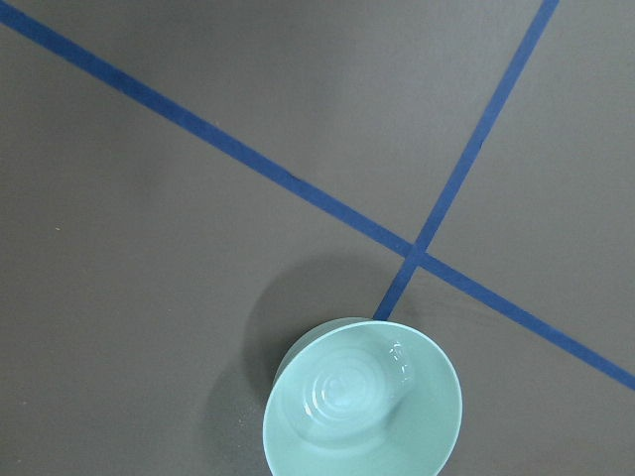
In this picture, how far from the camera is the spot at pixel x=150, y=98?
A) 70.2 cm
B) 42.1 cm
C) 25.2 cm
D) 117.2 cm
C

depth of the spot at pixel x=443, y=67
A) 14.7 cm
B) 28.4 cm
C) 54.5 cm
B

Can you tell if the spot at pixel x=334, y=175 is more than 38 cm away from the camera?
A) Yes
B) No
B

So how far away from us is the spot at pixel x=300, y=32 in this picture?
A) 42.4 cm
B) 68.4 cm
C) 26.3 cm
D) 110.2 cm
C

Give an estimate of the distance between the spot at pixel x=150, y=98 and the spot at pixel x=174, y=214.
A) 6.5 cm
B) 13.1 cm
A

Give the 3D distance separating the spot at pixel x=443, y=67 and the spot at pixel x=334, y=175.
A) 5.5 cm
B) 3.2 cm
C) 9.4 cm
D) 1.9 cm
C

